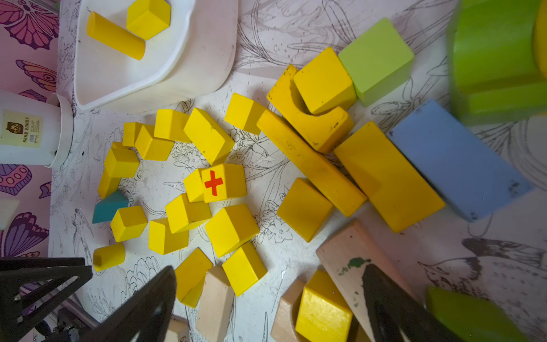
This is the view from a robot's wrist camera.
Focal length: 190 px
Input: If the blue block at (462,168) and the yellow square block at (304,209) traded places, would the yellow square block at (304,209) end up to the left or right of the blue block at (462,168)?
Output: right
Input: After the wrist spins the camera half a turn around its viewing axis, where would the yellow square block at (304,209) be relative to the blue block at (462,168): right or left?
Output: right
